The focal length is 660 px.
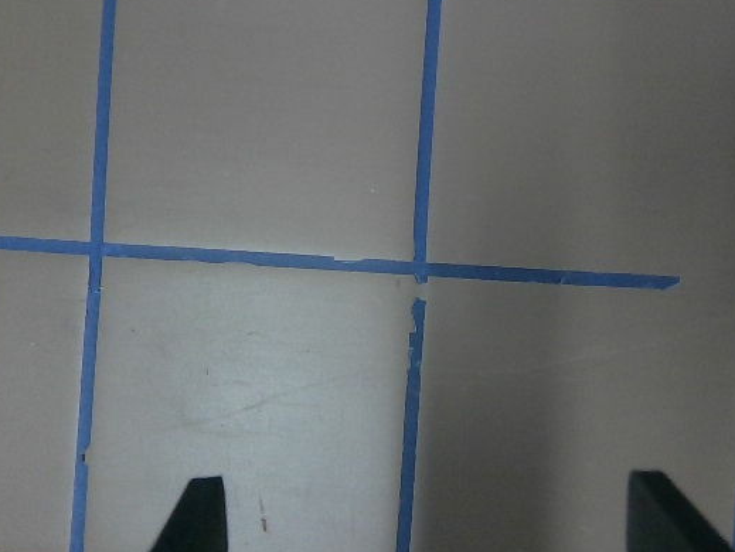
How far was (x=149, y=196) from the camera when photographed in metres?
0.488

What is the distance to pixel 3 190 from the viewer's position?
493 mm

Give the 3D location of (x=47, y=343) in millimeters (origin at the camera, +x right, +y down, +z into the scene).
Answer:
(-240, 50, 496)

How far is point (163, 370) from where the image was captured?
1.617 feet

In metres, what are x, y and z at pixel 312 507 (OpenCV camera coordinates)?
(-0.041, 0.171, 0.492)

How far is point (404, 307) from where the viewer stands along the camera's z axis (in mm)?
482

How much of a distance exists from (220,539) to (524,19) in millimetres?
432

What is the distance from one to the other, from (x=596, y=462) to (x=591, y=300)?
117mm

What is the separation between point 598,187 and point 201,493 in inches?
15.91

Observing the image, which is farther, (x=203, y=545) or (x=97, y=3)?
(x=97, y=3)

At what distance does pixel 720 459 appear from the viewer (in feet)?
1.559

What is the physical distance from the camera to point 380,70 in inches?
18.73

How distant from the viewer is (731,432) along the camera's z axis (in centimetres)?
47.4

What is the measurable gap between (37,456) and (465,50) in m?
0.440

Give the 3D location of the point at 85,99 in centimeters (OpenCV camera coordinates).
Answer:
(-21.1, -13.2, 48.7)

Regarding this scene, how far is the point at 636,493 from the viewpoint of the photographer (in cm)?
14.2

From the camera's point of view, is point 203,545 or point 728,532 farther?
point 728,532

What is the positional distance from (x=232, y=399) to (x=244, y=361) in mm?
30

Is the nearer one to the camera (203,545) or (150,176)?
(203,545)

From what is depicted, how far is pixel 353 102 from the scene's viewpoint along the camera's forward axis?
1.567ft

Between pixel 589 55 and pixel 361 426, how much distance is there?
0.318 m
